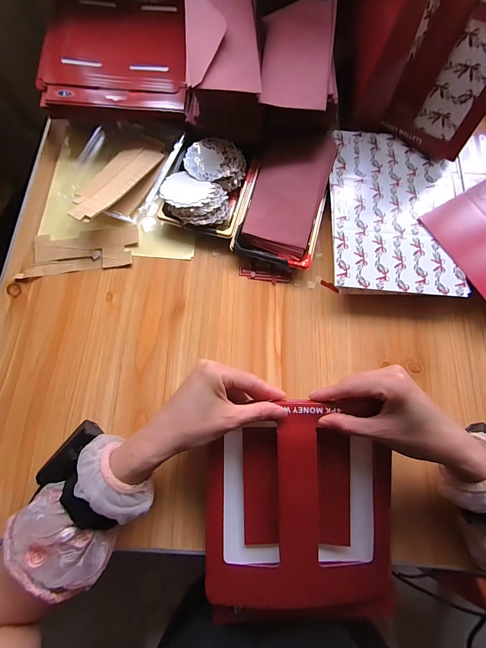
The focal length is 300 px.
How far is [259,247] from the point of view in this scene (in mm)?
433

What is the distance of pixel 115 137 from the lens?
47.0 cm

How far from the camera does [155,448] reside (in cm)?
28.1

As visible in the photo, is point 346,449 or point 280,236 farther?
point 280,236

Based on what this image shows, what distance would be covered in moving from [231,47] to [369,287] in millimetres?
363

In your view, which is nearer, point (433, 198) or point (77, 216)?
point (77, 216)

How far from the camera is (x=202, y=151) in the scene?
1.473 feet

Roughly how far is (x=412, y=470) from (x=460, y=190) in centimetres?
39.2

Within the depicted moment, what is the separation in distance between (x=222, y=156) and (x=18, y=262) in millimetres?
328

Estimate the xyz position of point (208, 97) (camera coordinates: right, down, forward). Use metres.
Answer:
(-0.048, -0.311, 0.416)

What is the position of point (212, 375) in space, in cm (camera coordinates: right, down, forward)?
(-3.0, 5.1, 29.8)

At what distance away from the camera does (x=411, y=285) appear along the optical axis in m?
0.40

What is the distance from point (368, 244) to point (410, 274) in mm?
68

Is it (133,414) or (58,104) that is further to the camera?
(58,104)

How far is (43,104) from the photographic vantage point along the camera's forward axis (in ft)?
1.43

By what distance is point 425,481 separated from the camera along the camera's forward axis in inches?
14.07

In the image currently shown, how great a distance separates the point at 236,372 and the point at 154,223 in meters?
0.27

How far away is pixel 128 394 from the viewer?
381 millimetres

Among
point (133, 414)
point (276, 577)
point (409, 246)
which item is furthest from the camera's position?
point (409, 246)

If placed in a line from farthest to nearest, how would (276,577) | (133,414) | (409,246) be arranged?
1. (409,246)
2. (133,414)
3. (276,577)

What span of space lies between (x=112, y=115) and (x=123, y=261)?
228mm

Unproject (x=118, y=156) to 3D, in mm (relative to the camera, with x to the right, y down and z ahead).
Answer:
(-192, -257, 467)

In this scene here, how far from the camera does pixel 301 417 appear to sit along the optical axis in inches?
12.56
